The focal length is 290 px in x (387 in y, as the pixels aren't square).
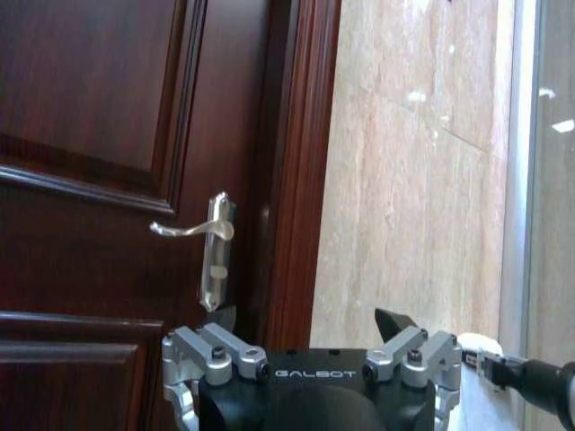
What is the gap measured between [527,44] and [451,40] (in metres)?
0.24

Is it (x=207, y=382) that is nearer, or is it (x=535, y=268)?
(x=207, y=382)

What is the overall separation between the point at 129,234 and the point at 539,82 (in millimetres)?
886

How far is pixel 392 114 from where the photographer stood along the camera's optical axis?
0.52 metres

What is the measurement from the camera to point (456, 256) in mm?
581

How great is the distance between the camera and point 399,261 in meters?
0.51

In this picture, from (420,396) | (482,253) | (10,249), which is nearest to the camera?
(420,396)

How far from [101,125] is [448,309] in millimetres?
642

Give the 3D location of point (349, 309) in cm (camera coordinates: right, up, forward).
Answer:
(9.0, -10.7, 46.6)

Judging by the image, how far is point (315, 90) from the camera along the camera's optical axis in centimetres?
43.3

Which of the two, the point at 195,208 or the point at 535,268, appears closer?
the point at 195,208

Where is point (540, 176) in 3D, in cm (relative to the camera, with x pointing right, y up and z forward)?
(62.2, 8.2, 72.7)

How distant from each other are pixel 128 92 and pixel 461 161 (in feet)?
2.03

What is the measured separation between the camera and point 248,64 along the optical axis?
0.51 meters

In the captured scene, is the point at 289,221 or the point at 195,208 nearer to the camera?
the point at 289,221

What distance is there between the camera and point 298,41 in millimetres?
440

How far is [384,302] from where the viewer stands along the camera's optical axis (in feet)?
1.63

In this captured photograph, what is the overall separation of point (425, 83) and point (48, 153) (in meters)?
0.62

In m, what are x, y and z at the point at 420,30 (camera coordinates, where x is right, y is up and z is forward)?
(0.245, 0.275, 0.558)

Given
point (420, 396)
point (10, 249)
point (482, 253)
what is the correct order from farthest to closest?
point (482, 253), point (10, 249), point (420, 396)

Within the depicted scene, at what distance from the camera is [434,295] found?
1.805ft

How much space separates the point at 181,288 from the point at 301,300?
192mm

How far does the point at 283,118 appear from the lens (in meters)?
0.44
